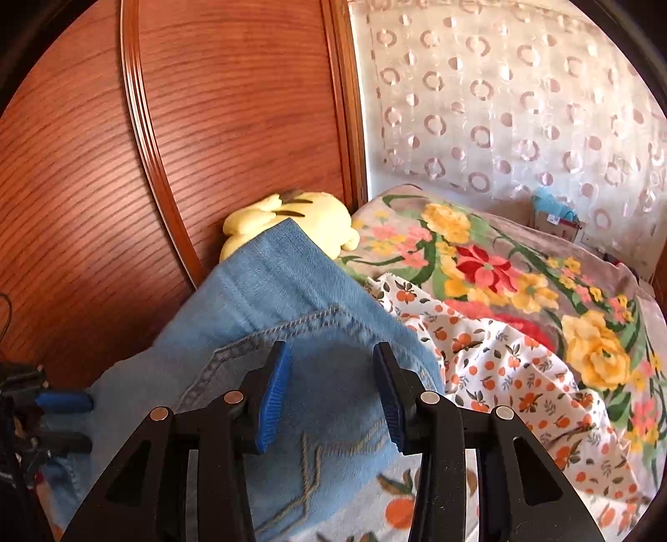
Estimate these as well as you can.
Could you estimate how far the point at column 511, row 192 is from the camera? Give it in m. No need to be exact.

1.26 meters

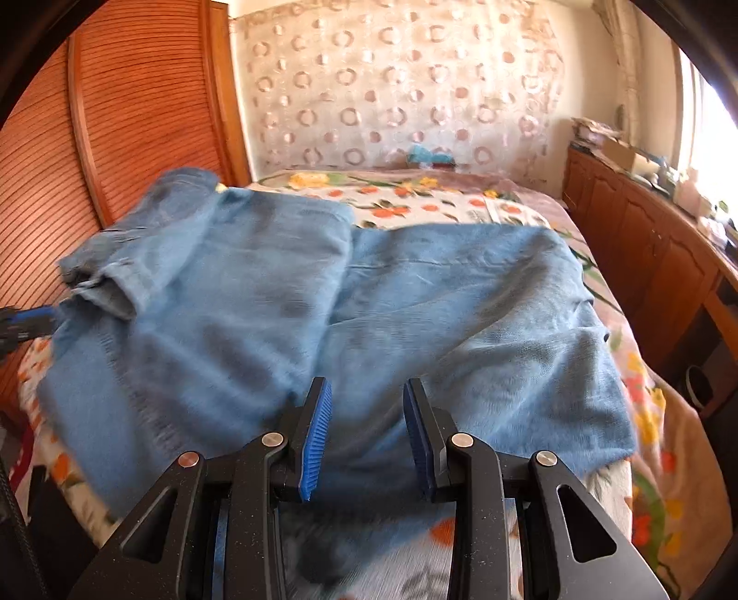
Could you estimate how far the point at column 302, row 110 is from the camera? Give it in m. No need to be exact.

1.58 meters

